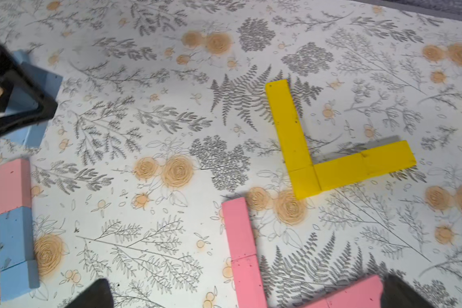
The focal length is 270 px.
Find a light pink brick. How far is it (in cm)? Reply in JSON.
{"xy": [12, 171], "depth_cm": 34.1}
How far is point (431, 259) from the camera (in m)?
0.305
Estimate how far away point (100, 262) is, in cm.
31.3
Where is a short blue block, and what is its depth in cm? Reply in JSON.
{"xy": [20, 276], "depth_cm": 29.6}
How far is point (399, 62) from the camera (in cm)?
40.2
